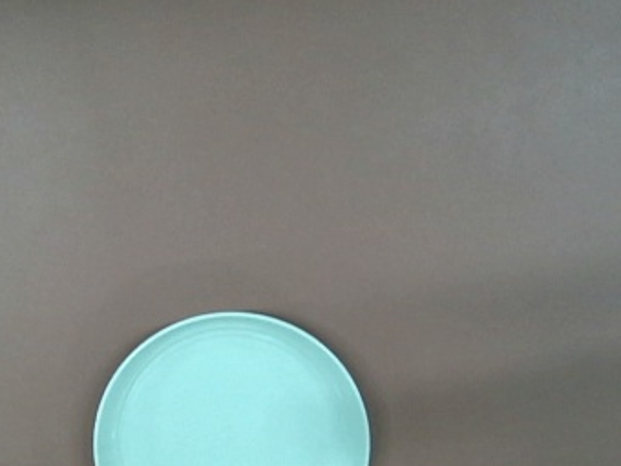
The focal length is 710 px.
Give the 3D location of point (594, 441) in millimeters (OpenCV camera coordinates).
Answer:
(211, 157, 543)

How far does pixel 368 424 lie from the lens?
0.501 metres

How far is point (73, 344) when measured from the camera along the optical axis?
49.8 centimetres

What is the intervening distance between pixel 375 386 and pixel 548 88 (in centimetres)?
24.2

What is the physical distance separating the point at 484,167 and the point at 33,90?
1.059 ft

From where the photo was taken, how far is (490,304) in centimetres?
53.1

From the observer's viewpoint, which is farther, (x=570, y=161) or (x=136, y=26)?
(x=570, y=161)

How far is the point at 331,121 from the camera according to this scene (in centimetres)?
51.5

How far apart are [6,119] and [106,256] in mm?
119

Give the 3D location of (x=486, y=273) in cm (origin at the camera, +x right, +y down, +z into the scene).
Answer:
(12.6, 3.0, 53.1)

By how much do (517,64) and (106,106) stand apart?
0.288 metres

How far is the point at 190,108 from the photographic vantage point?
19.81 inches

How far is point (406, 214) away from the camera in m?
0.523

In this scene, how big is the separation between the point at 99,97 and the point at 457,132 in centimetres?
25.3

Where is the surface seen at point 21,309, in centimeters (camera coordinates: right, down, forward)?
(-21.1, 5.5, 49.3)

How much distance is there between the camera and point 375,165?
0.519m

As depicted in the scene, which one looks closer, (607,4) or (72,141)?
(72,141)

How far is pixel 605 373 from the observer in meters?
0.543

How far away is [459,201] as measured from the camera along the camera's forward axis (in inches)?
20.74

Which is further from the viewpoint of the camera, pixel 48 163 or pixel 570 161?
pixel 570 161

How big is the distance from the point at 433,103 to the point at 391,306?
0.476 ft
